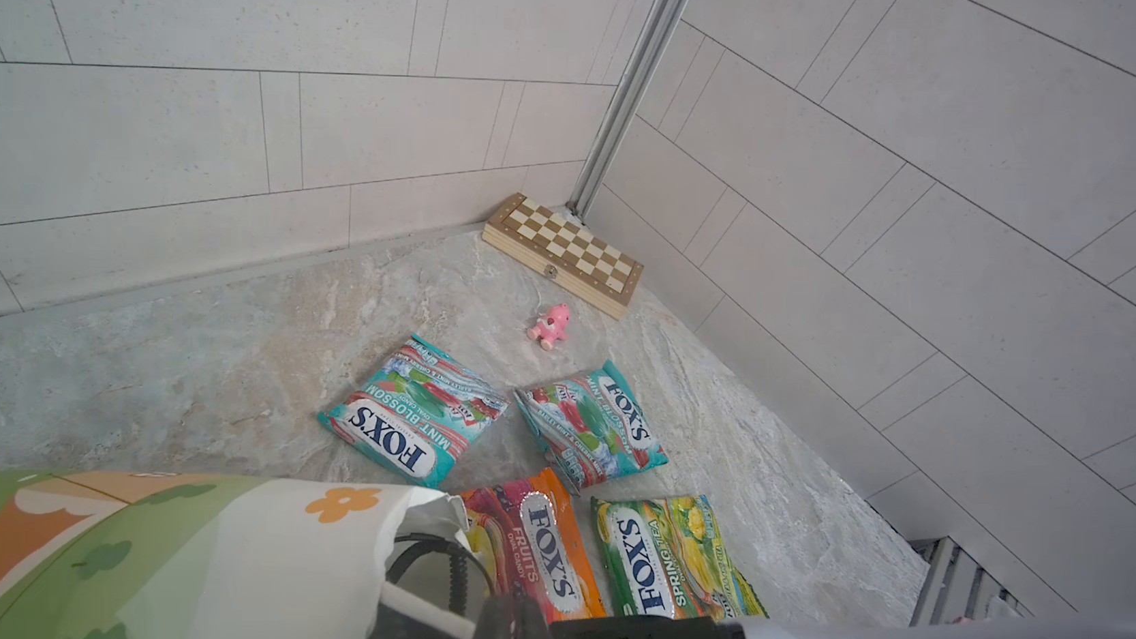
Moving the teal-red packet at (413, 409) only sideways to close the gap with the yellow-green packet at (664, 559), does it go right or left?
Answer:
right
Camera's view: is leftward or rightward the way to push the yellow-green packet at (664, 559) so it ends up touching the teal-red packet at (413, 409)?
Answer:
leftward
Suppose the wrist-camera picture is spun 180 degrees. Of the teal-red packet at (413, 409) or the orange-pink packet at (536, 543), which ends up closer to the image's bottom?
Answer:
the teal-red packet
